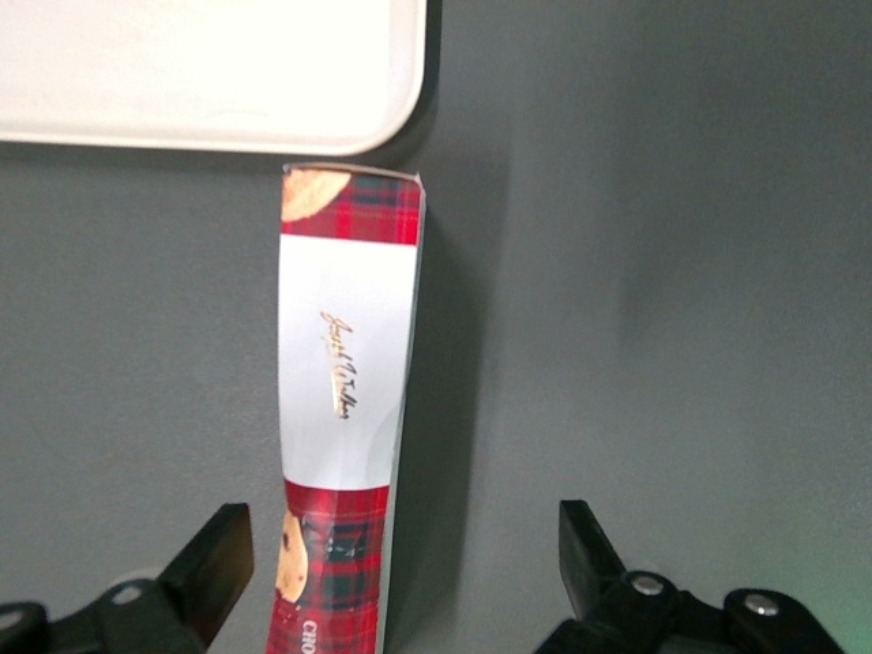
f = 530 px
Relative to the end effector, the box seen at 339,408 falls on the left.
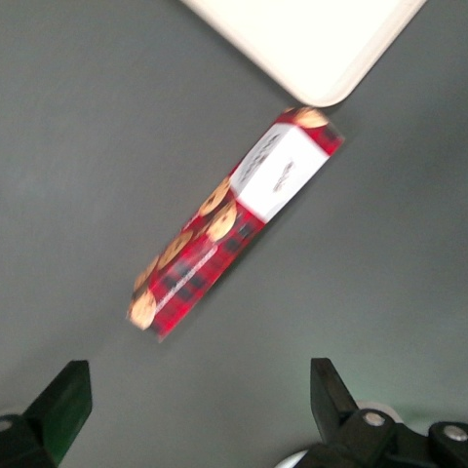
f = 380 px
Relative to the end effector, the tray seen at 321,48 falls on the right.
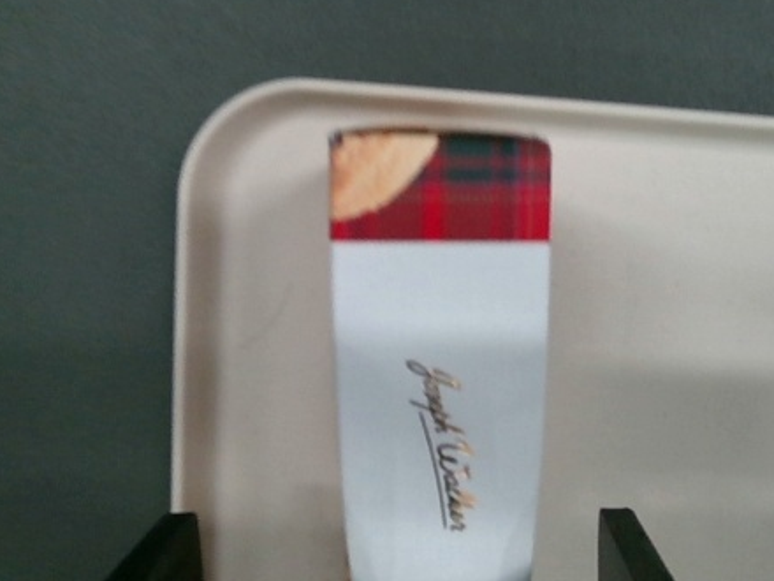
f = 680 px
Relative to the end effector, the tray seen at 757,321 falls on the right.
